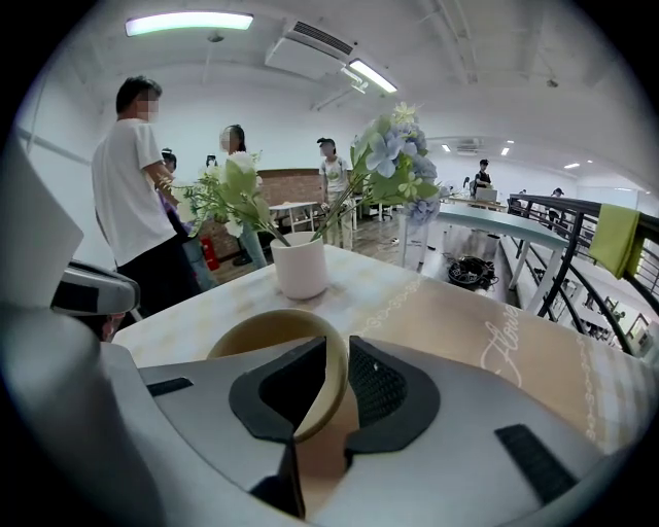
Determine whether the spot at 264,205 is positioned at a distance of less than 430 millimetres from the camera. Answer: Yep.
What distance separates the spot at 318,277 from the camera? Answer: 232 millimetres.
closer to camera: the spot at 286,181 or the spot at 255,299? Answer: The spot at 255,299.
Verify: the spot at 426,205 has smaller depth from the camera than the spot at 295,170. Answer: Yep.
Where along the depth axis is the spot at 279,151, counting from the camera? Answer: 2363 millimetres.
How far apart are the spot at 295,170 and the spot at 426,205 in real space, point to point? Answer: 3181 millimetres.
